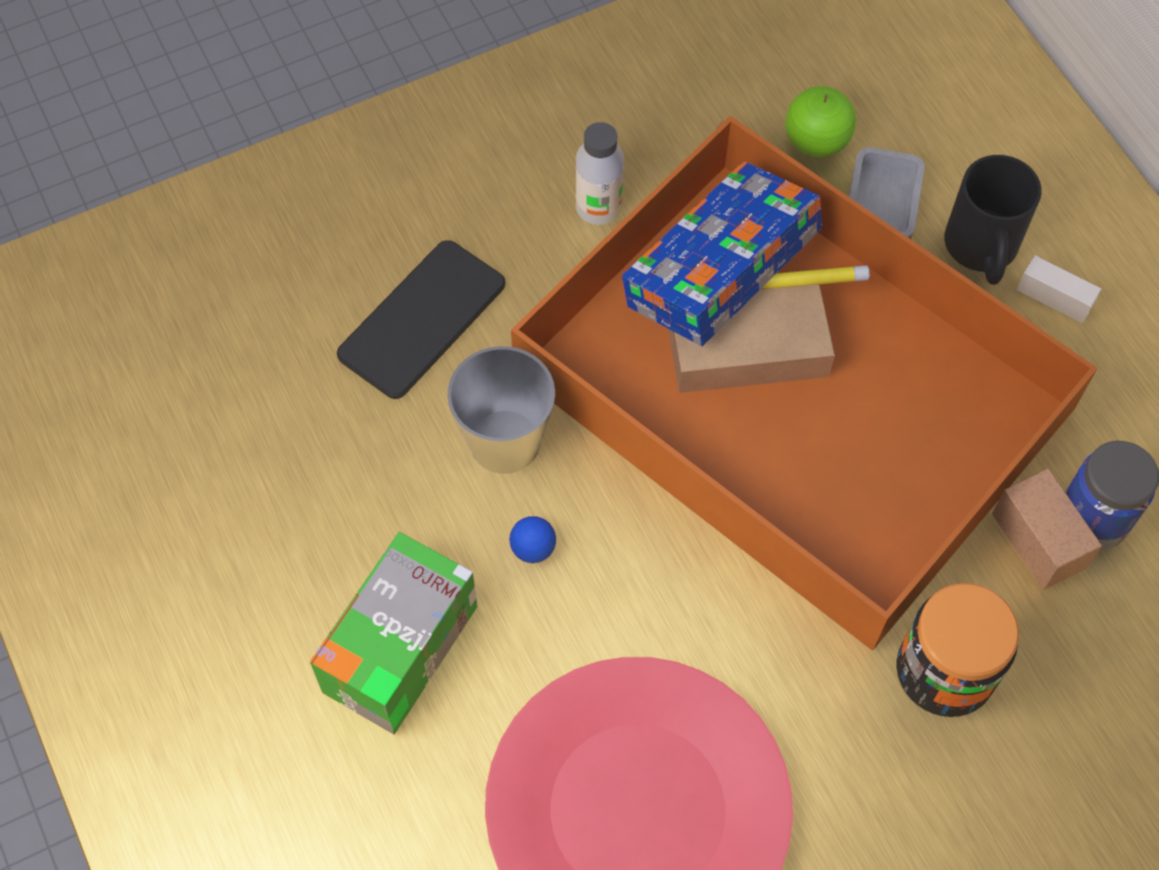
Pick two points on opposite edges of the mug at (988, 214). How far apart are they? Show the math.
Physical size: about 6.8 cm
Opposite edges: (955, 200), (1026, 230)
Size in pixels = sqrt((1026 - 955)^2 + (230 - 200)^2) = 77 px
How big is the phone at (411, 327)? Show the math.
Physical size: about 15.8 cm
Opposite edges: (364, 379), (477, 257)
Size in pixels = sqrt((477 - 364)^2 + (379 - 257)^2) = 166 px
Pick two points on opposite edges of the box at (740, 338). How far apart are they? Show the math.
Physical size: about 13.9 cm
Opposite edges: (671, 346), (827, 329)
Size in pixels = sqrt((827 - 671)^2 + (346 - 329)^2) = 157 px
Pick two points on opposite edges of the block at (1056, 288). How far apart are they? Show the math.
Physical size: about 6.7 cm
Opposite edges: (1024, 272), (1092, 306)
Size in pixels = sqrt((1092 - 1024)^2 + (306 - 272)^2) = 76 px
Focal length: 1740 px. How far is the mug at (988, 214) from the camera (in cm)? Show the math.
Distance = focal length * physical size / size in pixels = 1740 * 6.8 / 77 = 153.7 cm
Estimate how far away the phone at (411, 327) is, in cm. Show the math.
Distance = focal length * physical size / size in pixels = 1740 * 15.8 / 166 = 165.6 cm
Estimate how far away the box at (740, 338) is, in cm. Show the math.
Distance = focal length * physical size / size in pixels = 1740 * 13.9 / 157 = 154.1 cm
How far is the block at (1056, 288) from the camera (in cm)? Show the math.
Distance = focal length * physical size / size in pixels = 1740 * 6.7 / 76 = 153.4 cm
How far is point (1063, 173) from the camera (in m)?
1.659
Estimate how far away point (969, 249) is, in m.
1.588
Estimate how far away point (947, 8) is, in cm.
174.9
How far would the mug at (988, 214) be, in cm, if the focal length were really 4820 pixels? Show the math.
Distance = focal length * physical size / size in pixels = 4820 * 6.8 / 77 = 425.7 cm
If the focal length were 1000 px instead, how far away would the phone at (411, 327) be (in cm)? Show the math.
Distance = focal length * physical size / size in pixels = 1000 * 15.8 / 166 = 95.2 cm
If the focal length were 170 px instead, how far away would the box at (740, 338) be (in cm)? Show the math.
Distance = focal length * physical size / size in pixels = 170 * 13.9 / 157 = 15.1 cm
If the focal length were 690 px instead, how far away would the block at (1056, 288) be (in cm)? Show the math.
Distance = focal length * physical size / size in pixels = 690 * 6.7 / 76 = 60.8 cm
